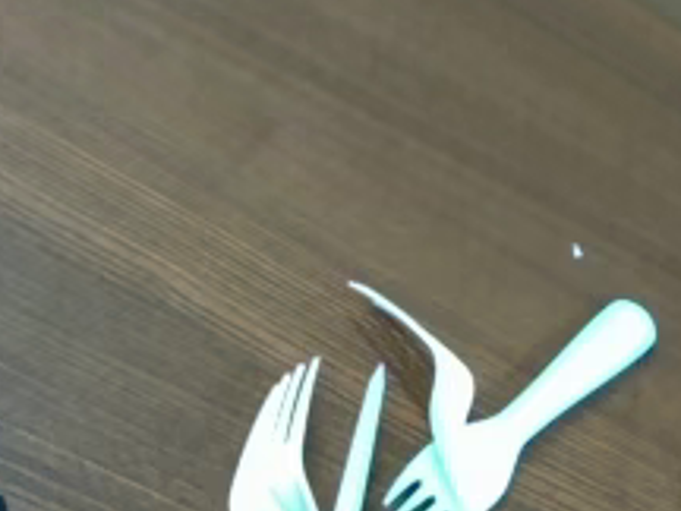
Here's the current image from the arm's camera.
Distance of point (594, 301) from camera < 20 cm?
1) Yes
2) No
2

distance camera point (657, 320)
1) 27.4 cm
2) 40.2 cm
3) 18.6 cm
2

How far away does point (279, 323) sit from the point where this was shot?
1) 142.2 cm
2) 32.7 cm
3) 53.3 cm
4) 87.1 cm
2

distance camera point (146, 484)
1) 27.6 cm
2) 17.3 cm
1

